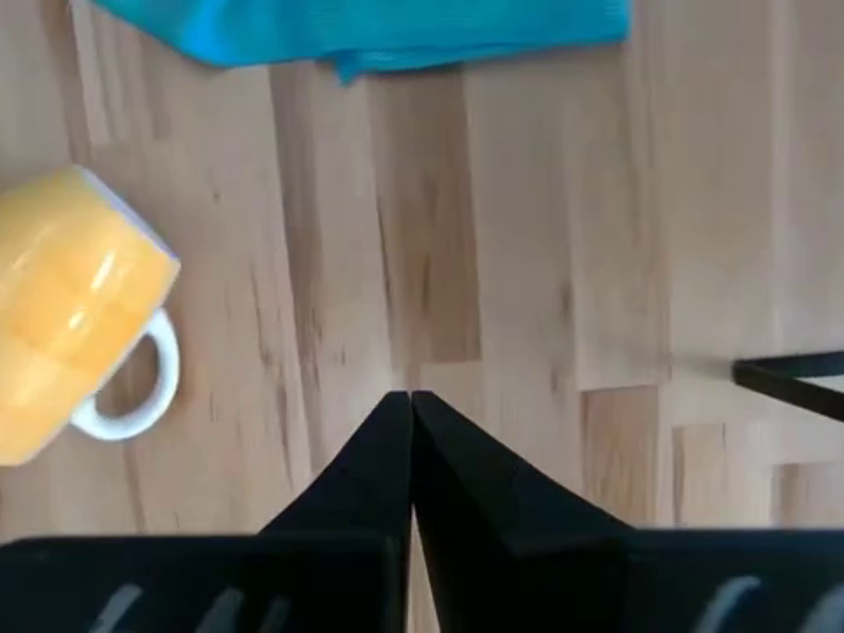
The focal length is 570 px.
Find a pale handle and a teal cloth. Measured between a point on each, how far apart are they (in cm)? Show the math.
Pale handle: pixel (109, 429), depth: about 27.6 cm
Teal cloth: pixel (375, 36), depth: about 24.1 cm
Gap across the image: about 21.6 cm
Depth gap = 27.6 - 24.1 = 3.5 cm
Distance = sqrt(gap across the image^2 + depth gap^2) = sqrt(21.6^2 + 3.5^2) = 21.9 cm
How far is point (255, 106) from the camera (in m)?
0.260
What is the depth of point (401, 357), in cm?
27.3
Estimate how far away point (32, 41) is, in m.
0.261
